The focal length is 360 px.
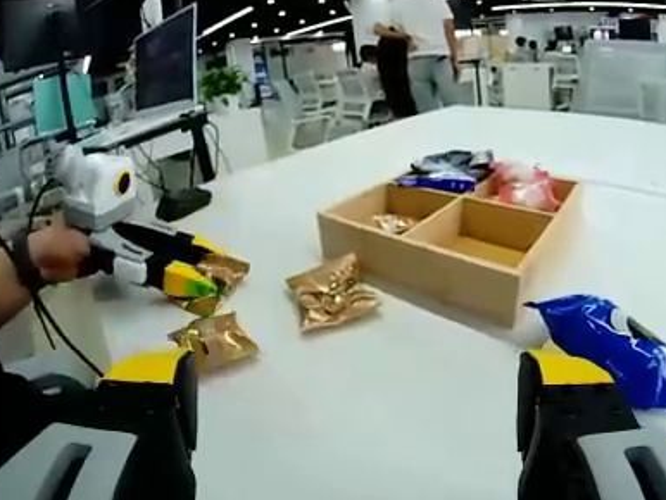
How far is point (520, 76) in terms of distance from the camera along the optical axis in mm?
4306

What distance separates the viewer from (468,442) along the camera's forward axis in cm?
16.6

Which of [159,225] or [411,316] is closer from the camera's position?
[411,316]

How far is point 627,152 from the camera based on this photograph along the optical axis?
49.9 centimetres

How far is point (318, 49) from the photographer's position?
15.258ft

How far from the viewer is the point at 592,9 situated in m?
3.827

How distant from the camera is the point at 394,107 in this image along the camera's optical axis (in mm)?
2976

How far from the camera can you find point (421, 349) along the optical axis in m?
0.238

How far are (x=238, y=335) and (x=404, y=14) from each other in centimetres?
287.3

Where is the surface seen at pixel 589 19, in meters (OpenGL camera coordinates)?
(4.155, 3.561, -3.882)

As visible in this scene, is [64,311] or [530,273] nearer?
[530,273]

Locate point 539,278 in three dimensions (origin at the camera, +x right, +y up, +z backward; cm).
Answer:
(15.9, -2.8, -25.2)

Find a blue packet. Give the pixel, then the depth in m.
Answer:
(608,349), 0.155 m

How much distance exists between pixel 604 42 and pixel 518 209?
126.6 cm

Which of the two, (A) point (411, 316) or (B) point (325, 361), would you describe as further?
(A) point (411, 316)

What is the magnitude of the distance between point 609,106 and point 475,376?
131.2 centimetres

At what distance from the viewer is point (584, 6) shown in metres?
3.849

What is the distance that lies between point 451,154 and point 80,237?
41.2 centimetres
